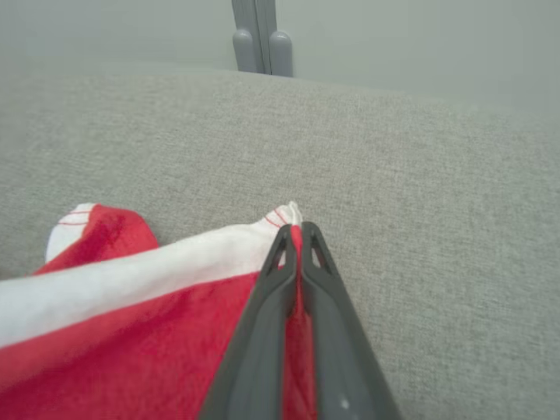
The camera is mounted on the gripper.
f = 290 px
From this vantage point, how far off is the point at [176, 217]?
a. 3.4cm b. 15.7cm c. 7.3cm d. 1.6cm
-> b. 15.7cm
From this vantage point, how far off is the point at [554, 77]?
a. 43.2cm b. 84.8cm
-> a. 43.2cm
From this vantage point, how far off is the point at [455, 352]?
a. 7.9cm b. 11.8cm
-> b. 11.8cm
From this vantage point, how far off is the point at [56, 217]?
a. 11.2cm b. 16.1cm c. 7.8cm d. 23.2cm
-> b. 16.1cm
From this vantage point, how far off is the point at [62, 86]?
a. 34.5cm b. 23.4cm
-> b. 23.4cm
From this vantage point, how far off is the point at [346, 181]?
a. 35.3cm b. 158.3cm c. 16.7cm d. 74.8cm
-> c. 16.7cm
